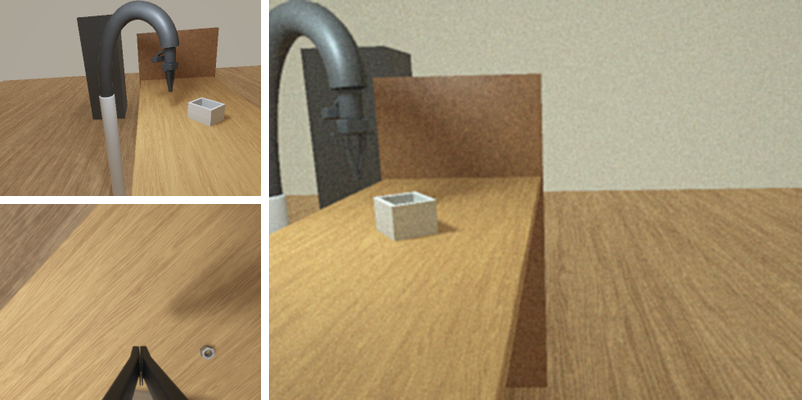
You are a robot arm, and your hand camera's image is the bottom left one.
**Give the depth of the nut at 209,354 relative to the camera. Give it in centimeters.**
22.6 cm

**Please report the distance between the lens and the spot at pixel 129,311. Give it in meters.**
0.225 m

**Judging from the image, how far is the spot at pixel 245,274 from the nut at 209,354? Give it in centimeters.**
11.8 cm

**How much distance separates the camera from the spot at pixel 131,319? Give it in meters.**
0.227 m

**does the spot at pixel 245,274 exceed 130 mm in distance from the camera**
Yes

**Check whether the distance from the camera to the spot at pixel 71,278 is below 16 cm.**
No

